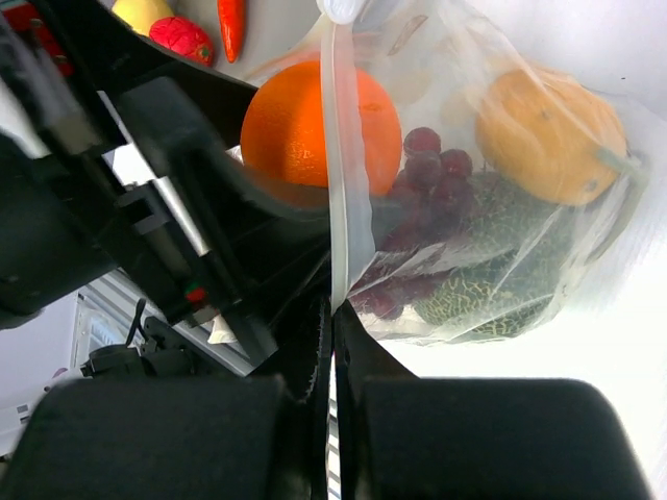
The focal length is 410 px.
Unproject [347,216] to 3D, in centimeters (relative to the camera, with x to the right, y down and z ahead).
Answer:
(0.3, -1.2, 13.2)

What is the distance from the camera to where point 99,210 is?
11.3 cm

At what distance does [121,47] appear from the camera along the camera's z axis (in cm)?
15.4

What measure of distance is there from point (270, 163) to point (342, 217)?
0.183 ft

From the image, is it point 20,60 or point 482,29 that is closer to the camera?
point 20,60

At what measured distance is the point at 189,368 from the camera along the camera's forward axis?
54.4cm

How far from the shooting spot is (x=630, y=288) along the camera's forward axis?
11.53 inches

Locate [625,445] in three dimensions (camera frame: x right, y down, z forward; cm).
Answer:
(2.3, 1.5, 3.2)

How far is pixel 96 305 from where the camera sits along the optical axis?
0.70m

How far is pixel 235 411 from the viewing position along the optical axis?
3.3 cm

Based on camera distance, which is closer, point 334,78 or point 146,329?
point 334,78

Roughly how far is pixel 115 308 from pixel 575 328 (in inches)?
25.76

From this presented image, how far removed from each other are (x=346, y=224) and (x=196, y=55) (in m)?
0.43

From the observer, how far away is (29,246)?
109mm

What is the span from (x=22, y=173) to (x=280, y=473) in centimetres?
10.8

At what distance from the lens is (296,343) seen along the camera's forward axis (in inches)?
3.95

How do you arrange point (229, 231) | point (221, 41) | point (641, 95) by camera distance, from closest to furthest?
point (229, 231) < point (641, 95) < point (221, 41)

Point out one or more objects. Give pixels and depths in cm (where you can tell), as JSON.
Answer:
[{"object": "yellow-orange fruit", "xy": [552, 129]}, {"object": "orange", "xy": [307, 125], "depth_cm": 15.9}, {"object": "zipper", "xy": [335, 208], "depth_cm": 12.9}, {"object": "bag", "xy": [438, 52]}]
